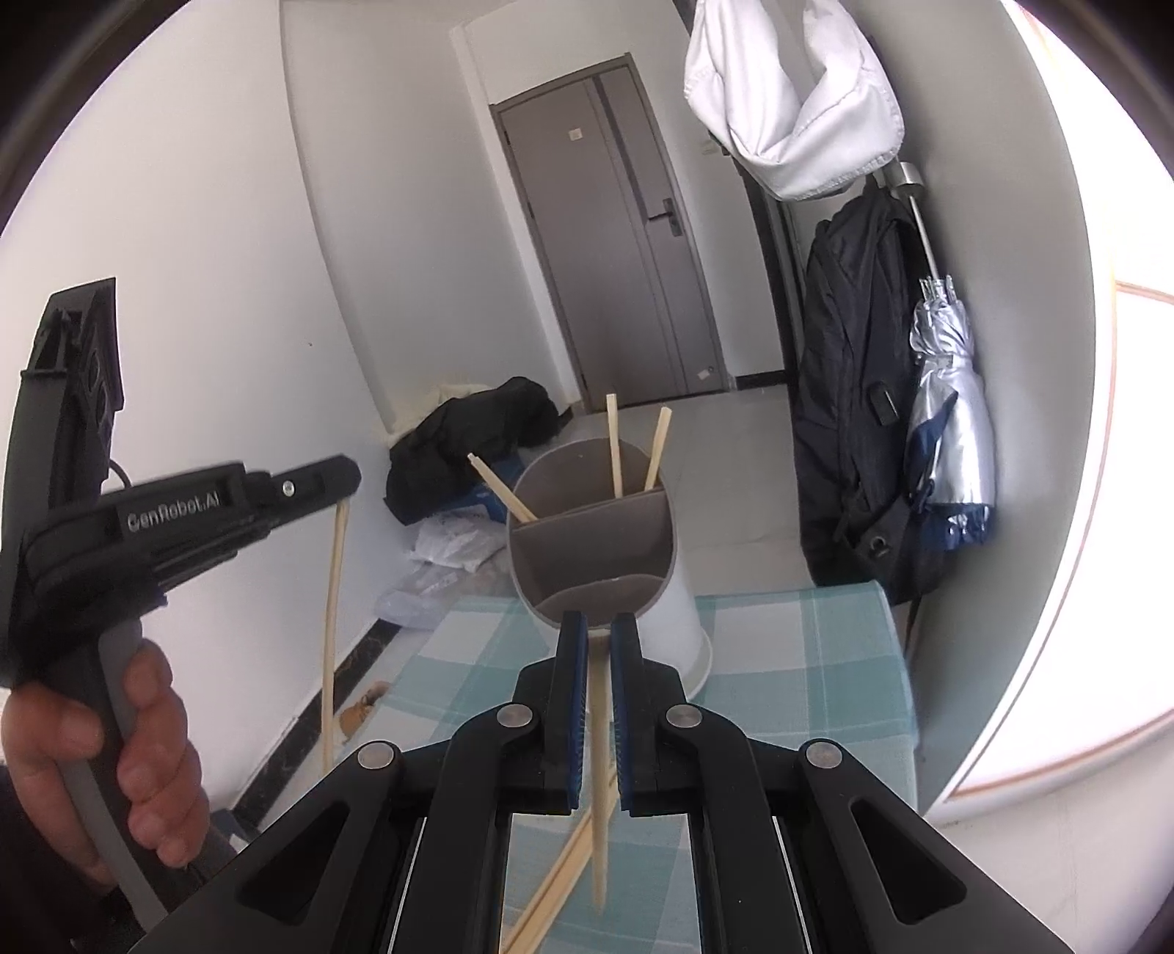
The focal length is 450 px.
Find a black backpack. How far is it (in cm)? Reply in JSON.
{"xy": [858, 369], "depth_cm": 33.1}
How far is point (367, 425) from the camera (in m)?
1.19
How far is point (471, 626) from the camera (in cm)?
45.0
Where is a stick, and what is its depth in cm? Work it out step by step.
Pixel: (662, 432)
Endpoints: (647, 490), (667, 407)
Span in the image = sqrt((667 - 647)^2 + (490 - 407)^2) = 85 px
Actual span: about 5.5 cm
Depth = focal length * actual span / span in the image = 450 * 5.5 / 85 = 29.1 cm
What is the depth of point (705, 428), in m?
1.94
